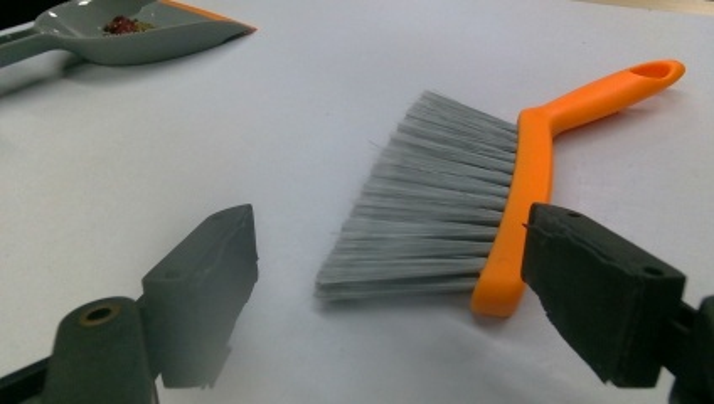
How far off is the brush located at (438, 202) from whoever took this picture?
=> 17.0 centimetres.
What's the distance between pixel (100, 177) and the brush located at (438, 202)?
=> 19.5 centimetres.
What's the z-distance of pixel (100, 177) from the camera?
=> 21.4 centimetres.
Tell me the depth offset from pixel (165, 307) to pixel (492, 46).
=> 21.6 centimetres.
